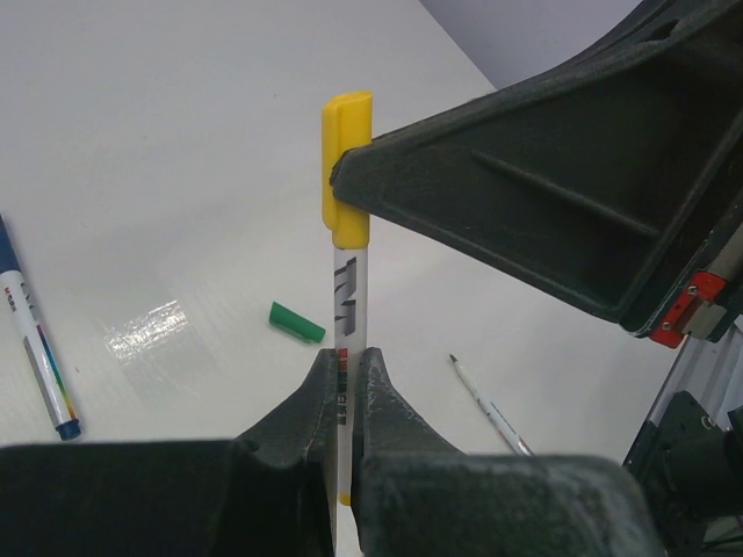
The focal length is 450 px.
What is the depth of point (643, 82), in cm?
10.4
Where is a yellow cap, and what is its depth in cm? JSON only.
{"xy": [346, 115], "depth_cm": 11.2}
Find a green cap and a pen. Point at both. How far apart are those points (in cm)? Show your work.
Green cap: at (282, 318), depth ≈ 30.8 cm
Pen: at (14, 287), depth ≈ 24.5 cm
Difference in the image plane ≈ 13.6 cm
Depth difference = 30.8 − 24.5 = 6.3 cm
Total distance = √(difference in the image plane² + depth difference²) = √(13.6² + 6.3²) = 15.0 cm
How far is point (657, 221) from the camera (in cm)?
10.8
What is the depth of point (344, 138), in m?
0.114
